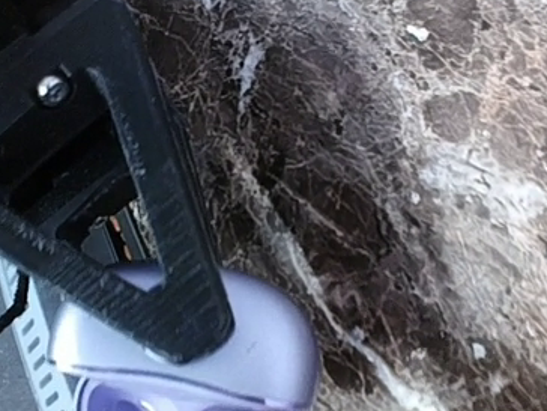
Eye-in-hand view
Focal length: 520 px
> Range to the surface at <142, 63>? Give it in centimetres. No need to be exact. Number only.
10
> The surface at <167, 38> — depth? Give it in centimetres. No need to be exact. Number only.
21
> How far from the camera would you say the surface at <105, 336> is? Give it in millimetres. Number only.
103
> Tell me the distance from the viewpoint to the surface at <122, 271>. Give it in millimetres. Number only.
109
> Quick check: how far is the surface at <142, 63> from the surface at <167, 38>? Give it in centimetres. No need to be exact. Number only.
12
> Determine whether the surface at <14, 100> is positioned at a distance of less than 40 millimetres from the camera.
Nope.
